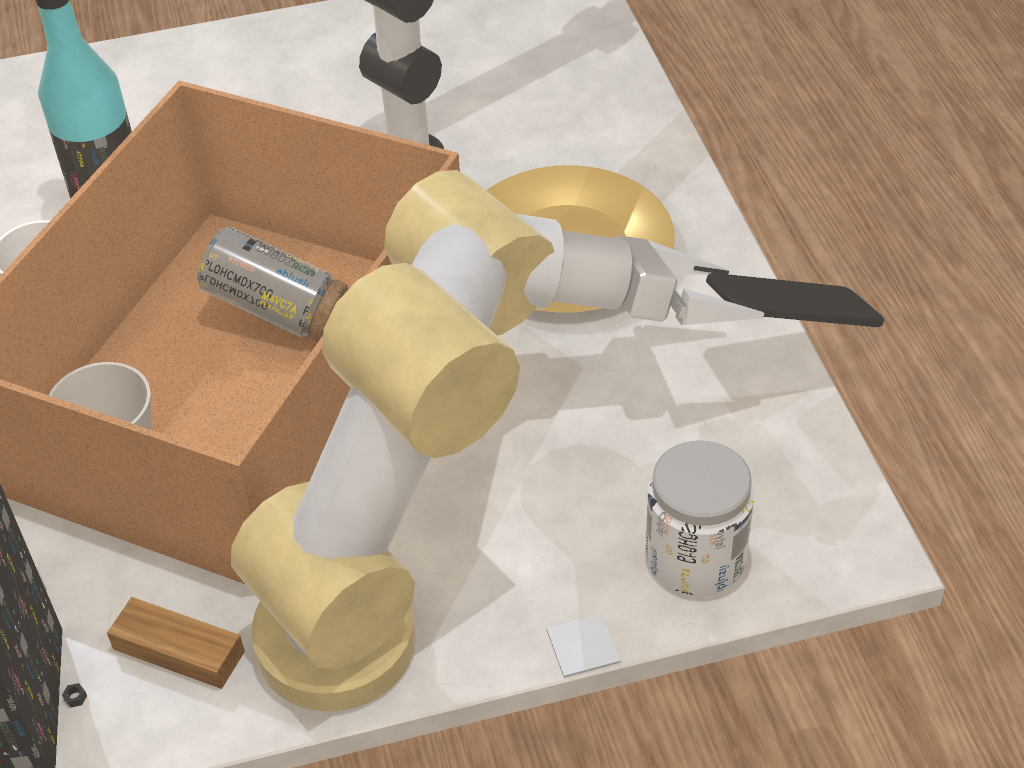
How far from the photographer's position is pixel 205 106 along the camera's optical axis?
1581mm

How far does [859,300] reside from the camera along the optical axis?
1.486 meters

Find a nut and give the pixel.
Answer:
(72,690)

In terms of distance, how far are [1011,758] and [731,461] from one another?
1.206 metres

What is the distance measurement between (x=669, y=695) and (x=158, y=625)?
1203mm

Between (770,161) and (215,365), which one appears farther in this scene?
(770,161)

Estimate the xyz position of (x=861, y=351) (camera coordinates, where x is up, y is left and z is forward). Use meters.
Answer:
(0.057, -0.608, 2.827)

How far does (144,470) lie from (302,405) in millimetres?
137

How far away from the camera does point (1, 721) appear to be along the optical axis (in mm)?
1186

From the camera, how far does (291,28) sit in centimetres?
191.9

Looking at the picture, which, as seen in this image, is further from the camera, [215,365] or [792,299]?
[215,365]

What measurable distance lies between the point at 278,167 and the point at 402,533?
1.356ft

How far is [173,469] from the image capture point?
4.247 feet

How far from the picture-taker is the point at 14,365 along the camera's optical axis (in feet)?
4.751

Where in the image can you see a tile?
[583, 645]

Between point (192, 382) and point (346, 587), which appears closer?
point (346, 587)

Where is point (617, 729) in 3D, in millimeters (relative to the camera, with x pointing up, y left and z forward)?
(-498, -152, 2345)

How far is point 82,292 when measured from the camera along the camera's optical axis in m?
1.516

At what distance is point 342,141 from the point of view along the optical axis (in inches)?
60.45
